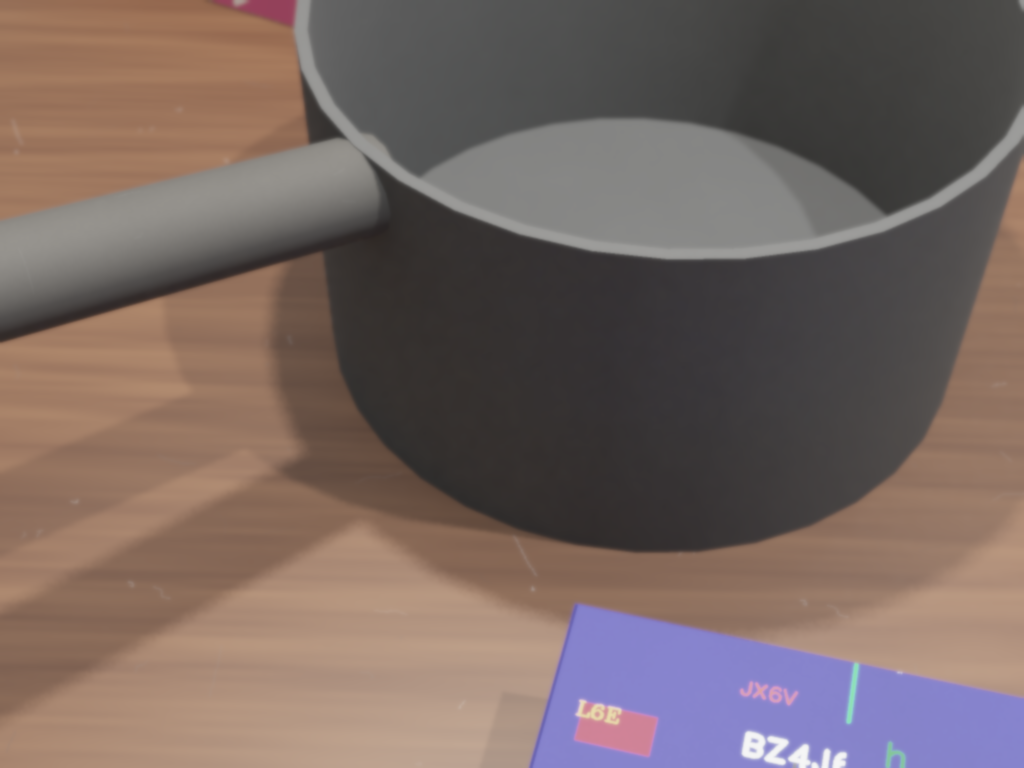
quick q: the point at (x=780, y=467) farther from cam than the point at (x=77, y=154)? Format: JSON
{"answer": false}

What's the depth to the point at (x=956, y=489), in centimeters? Format: JSON
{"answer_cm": 41.4}

How far from the camera would you say the point at (x=384, y=25) is, in centimeters? Format: JSON
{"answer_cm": 44.1}

